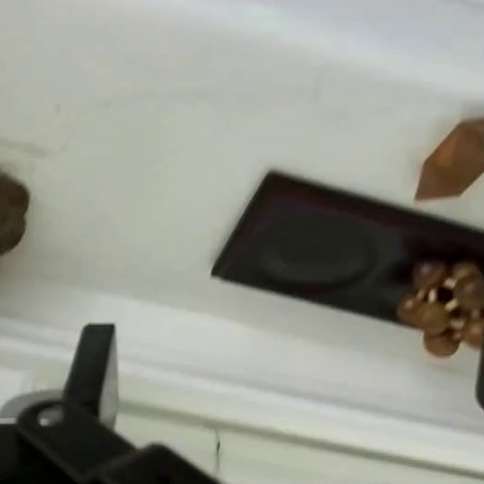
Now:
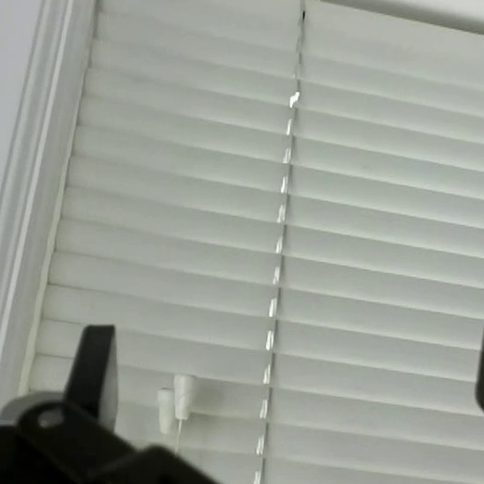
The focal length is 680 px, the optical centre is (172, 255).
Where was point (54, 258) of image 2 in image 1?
out of view
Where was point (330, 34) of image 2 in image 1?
[240, 466]
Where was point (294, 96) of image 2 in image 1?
out of view
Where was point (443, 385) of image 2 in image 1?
out of view
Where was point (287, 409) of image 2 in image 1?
out of view
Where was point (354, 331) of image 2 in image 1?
out of view
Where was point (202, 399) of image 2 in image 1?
out of view
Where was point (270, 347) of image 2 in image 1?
out of view
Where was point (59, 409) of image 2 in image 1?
on the gripper
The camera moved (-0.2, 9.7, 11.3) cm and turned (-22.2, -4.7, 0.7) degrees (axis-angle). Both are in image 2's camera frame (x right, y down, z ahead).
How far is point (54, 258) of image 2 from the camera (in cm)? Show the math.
In image 1: out of view, so can't triangulate
Estimated depth ≈ 37.4 cm
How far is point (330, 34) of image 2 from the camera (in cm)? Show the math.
In image 1: (240, 466)
Lens distortion: small
Without the rotation = (240, 466) rotated by (22.2, 4.7, -0.7) degrees = (294, 196)
Disparity in y = 196 - 34 = 162 px
Pixels from centre = 196 - 255 = -59 px
Depth = (focal length · move down - pixels from centre · move ahead) / disparity = (680 · 9.7 - (-59) · 11.3) / 162 = (6596 - (-666.7)) / 162 = 7262.7 / 162 = 44.8 cm
